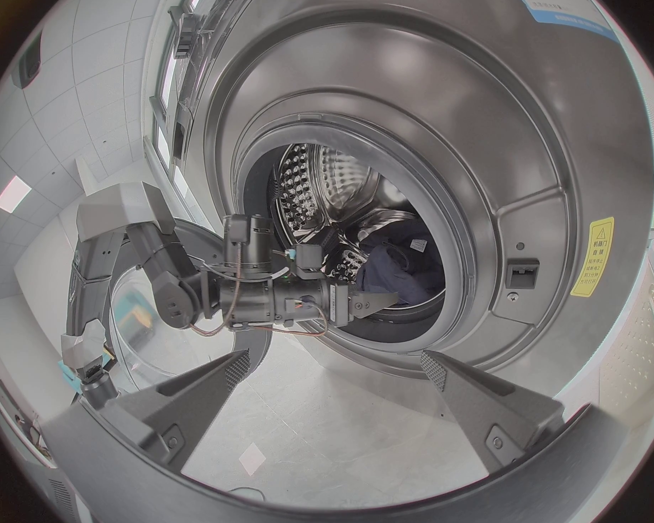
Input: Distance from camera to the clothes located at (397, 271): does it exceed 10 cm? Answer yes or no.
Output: yes
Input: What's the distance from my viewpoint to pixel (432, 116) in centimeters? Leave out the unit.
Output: 7.2
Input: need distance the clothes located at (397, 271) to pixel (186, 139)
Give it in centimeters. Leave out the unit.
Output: 42.1
